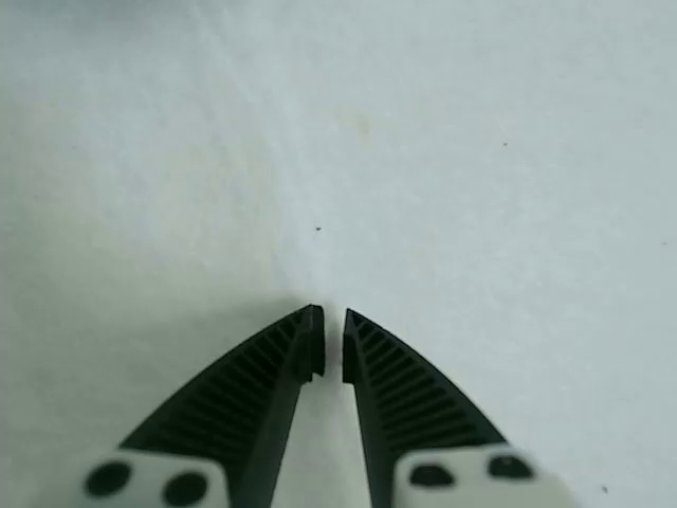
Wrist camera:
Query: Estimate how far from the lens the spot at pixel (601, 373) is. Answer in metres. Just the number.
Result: 0.135
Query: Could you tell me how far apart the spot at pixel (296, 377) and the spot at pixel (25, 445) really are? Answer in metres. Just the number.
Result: 0.072
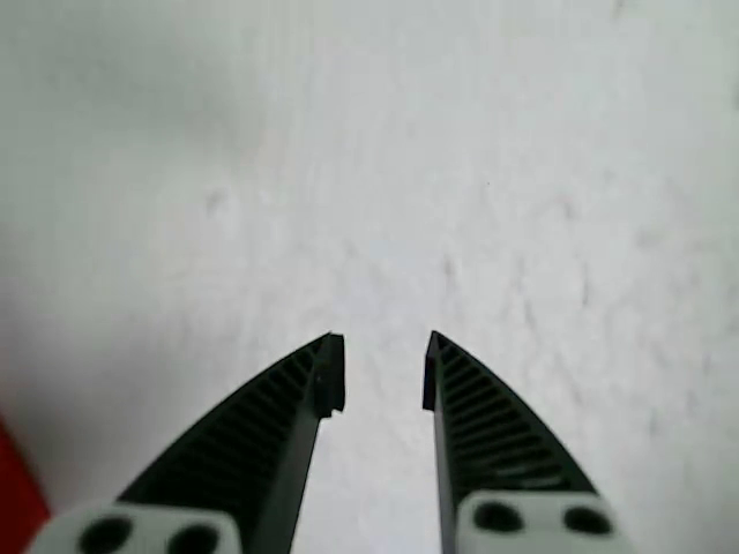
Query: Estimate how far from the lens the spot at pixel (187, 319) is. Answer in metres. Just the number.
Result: 0.217
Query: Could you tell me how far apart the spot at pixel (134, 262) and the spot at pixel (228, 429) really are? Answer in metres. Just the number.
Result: 0.137
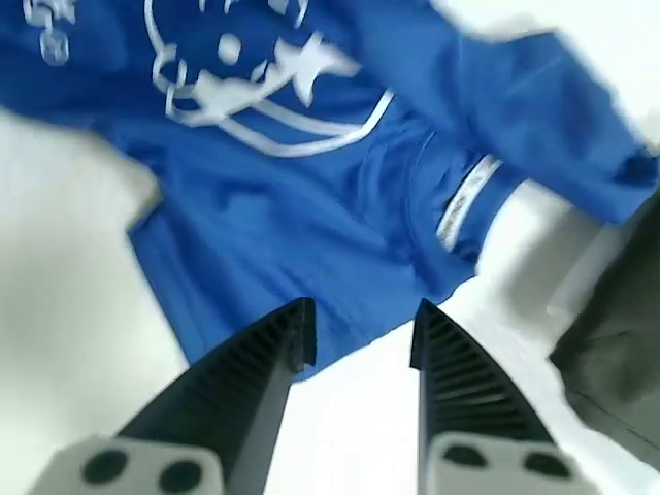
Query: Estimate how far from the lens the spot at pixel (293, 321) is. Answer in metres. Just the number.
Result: 0.126
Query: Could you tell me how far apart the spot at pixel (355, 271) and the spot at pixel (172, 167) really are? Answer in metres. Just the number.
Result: 0.109
